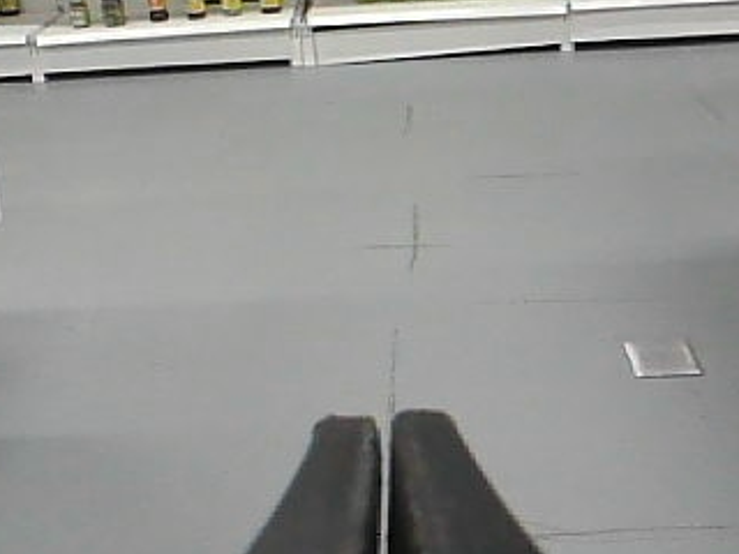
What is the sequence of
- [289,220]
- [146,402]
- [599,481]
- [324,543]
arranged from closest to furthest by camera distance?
[324,543]
[599,481]
[146,402]
[289,220]

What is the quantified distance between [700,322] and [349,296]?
0.683m

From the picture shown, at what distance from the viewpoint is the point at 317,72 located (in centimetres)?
385.3

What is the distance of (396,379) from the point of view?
2012 mm

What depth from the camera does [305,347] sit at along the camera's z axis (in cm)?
213.4

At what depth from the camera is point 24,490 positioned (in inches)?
70.59

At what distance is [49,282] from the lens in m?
2.470

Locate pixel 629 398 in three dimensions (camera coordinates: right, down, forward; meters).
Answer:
(0.430, 0.201, 1.908)

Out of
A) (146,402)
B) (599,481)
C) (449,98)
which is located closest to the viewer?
(599,481)

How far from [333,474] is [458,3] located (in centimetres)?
396.1

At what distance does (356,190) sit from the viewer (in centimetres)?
284.8

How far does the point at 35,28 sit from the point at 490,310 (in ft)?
8.152

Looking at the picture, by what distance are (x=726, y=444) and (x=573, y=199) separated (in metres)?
1.018

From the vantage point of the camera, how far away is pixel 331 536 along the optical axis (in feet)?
0.299

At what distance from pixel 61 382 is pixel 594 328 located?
981 mm

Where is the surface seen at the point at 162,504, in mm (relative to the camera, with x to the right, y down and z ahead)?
(-311, 340, 1738)

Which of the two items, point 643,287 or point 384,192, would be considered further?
point 384,192

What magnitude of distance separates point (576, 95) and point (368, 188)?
2.970 feet

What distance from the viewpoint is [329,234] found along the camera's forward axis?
260.9 centimetres

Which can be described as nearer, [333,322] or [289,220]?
[333,322]

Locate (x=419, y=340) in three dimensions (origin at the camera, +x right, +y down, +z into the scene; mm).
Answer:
(91, 118, 2132)

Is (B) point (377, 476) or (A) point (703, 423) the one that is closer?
(B) point (377, 476)

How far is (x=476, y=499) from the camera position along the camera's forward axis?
3.86 inches
